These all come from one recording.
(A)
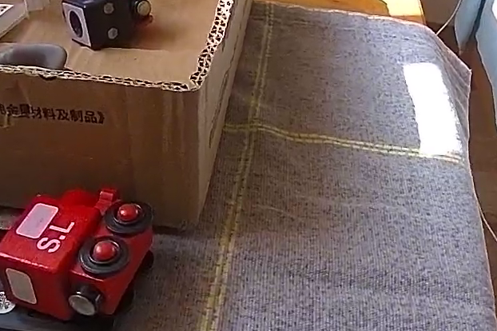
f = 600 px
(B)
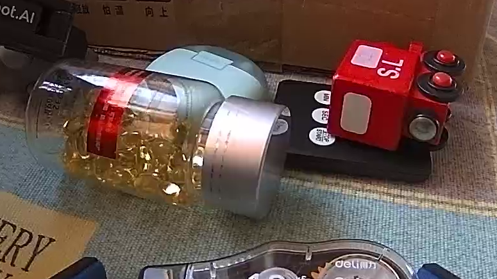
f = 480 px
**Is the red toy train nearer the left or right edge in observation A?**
Left

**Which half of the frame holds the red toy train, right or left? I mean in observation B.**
Right

